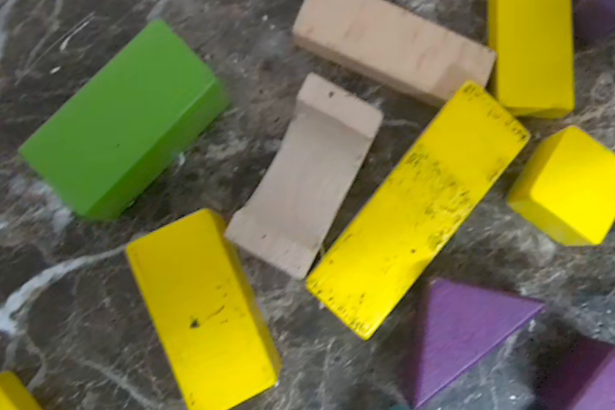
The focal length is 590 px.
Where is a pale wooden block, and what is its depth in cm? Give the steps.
Position in the image: (282, 225)
Endpoints: (262, 259), (349, 93)
Size in the image = sqrt((349 - 262)^2 + (259 - 93)^2) = 187 px
Real size: about 5.9 cm
Distance = focal length * real size / size in the image = 590 * 5.9 / 187 = 18.6 cm
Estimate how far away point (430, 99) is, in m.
0.223
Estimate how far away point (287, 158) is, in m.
0.214
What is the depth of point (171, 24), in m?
0.227
